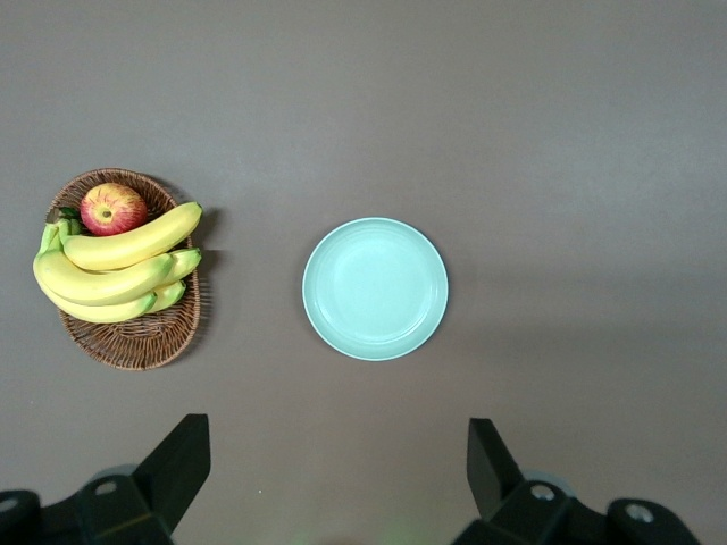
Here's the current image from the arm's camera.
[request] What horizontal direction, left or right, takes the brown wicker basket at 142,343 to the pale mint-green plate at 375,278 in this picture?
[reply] right
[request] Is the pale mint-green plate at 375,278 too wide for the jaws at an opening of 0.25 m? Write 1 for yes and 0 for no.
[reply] 0
